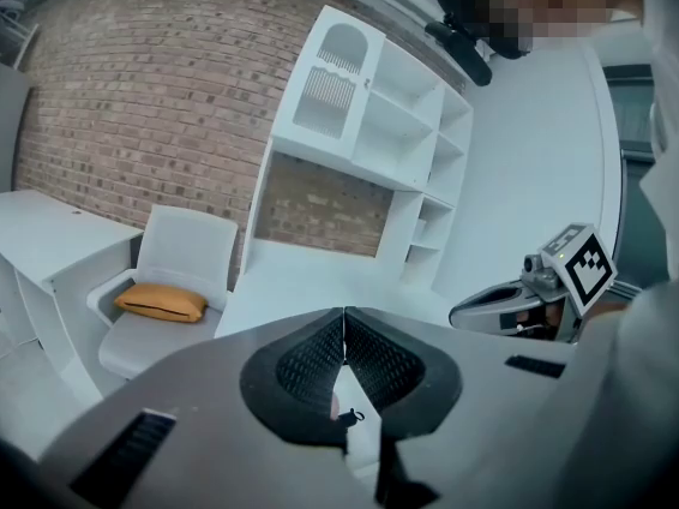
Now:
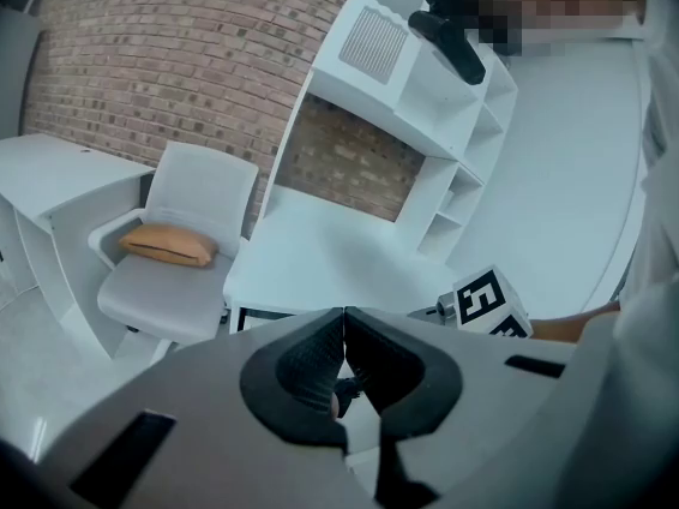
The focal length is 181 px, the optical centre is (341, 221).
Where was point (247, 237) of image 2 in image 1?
[232, 289]
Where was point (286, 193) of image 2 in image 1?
[265, 245]
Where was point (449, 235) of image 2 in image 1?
[428, 262]
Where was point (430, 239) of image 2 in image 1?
[410, 268]
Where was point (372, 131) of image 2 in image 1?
[340, 176]
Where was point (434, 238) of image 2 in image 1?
[414, 266]
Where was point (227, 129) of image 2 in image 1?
[206, 190]
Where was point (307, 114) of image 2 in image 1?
[277, 170]
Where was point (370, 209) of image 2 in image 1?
[349, 248]
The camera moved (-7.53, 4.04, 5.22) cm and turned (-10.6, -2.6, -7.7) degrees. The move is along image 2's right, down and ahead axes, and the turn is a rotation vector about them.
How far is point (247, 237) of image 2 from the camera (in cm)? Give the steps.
Match in image 1: (232, 289)
Lens distortion: too large to triangulate
Depth by eye: about 87.2 cm
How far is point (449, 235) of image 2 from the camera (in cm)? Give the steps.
Match in image 1: (428, 262)
Lens distortion: too large to triangulate
Depth by eye: about 94.4 cm
